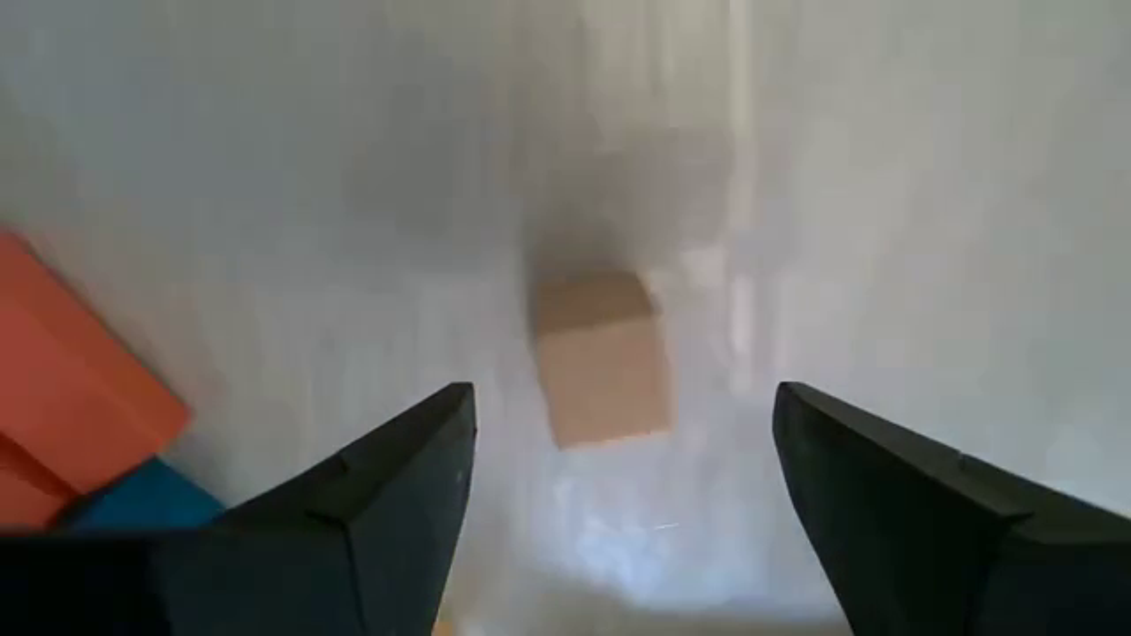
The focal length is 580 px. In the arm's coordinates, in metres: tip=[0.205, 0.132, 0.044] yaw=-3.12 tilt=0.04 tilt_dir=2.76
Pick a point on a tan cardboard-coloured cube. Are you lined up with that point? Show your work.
Tan cardboard-coloured cube: pixel (598, 336)
Going straight down, the gripper lands at: (605, 369)
Gap right in the image ≈ -0.002 m
Gap up in the image ≈ 0.007 m
Image right, in the arm's axes = (cos(yaw), sin(yaw)) = (cos(-3.12), sin(-3.12)) = (-1.000, -0.022)
Image up, in the arm's axes = (-sin(yaw), cos(yaw)) = (0.022, -1.000)
Move = gap right × image right + gap up × image up = -0.002 × (-1.000, -0.022) + 0.007 × (0.022, -1.000) = (0.002, -0.007) m
New position = tip + move = (0.205, 0.132) + (0.002, -0.007) = (0.207, 0.125) m
Length of the move = √(0.002² + (-0.007)²) = 0.007 m
Lined up (within 0.02 m)? 0.007 < 0.02, so yes
